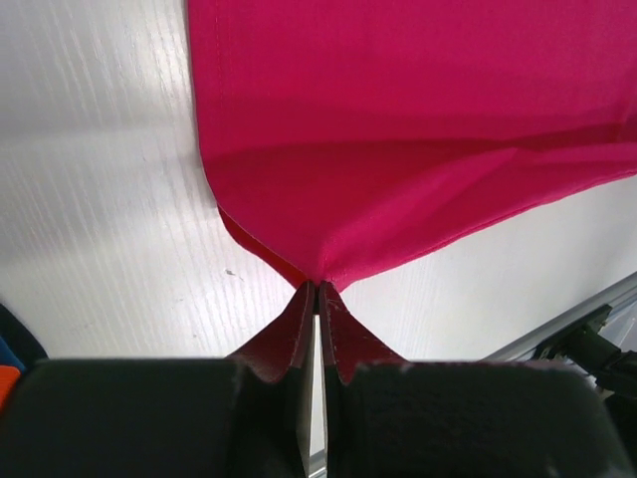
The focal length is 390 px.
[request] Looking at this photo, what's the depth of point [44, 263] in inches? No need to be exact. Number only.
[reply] 7
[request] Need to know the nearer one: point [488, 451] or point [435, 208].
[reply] point [488, 451]
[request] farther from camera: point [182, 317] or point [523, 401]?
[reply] point [182, 317]
